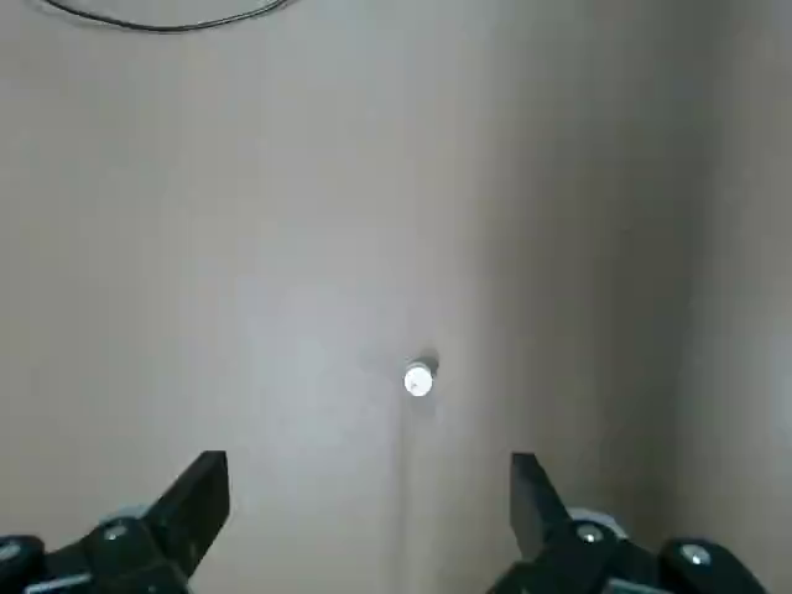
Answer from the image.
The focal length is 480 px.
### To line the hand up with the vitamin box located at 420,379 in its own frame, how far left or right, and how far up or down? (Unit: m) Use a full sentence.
To center the vitamin box located at 420,379 on the tool axis, the gripper moves 0.028m right and 0.093m down.

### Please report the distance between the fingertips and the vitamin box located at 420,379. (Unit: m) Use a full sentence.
The separation between the fingertips and the vitamin box located at 420,379 measures 0.426m.

